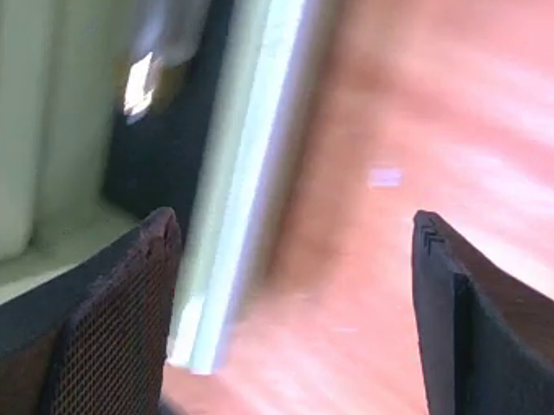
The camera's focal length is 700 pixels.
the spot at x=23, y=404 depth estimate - 2.8 in.
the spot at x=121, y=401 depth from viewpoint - 4.2 in.
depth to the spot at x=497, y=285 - 4.0 in.
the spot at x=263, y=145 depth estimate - 11.7 in.
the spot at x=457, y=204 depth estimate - 11.9 in.
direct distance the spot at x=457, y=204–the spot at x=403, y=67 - 2.5 in.
